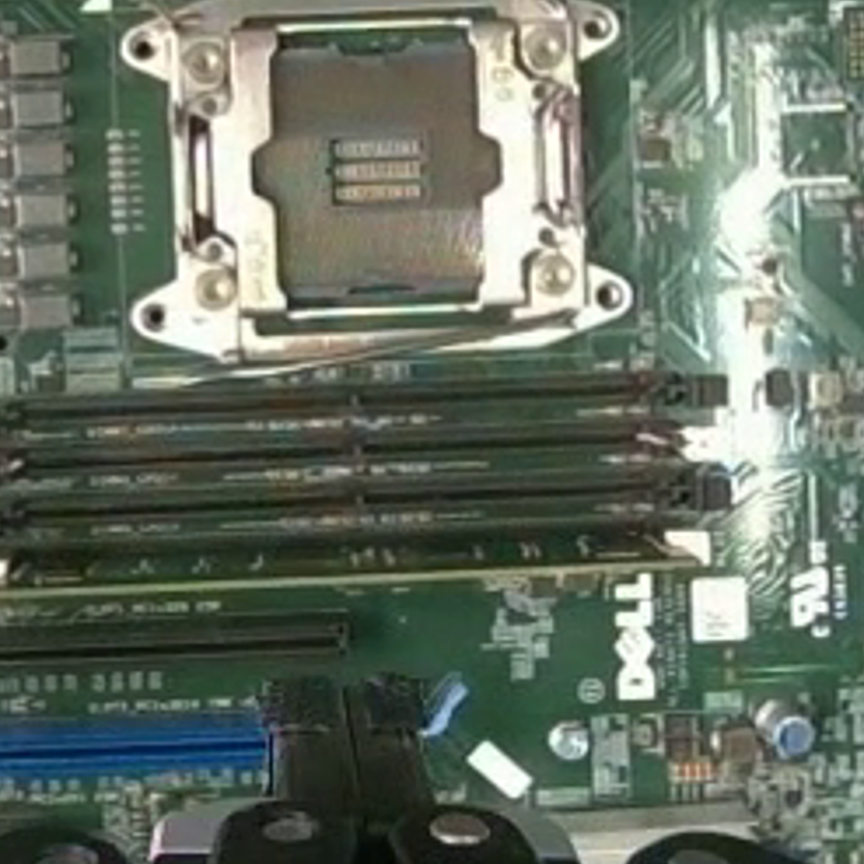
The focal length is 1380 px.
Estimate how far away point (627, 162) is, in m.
0.29
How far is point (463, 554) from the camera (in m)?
0.29
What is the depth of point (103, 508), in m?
0.29
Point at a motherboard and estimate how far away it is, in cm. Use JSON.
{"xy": [281, 218], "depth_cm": 28.7}
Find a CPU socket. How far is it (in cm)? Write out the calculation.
Location: (376, 145)
Endpoints: (177, 179), (579, 163)
Span in pixels = sqrt((579 - 177)^2 + (179 - 163)^2) = 402 px
Physical span: about 8.3 cm
Distance from the camera = focal length * physical span / span in pixels = 1380 * 8.3 / 402 = 28.5 cm
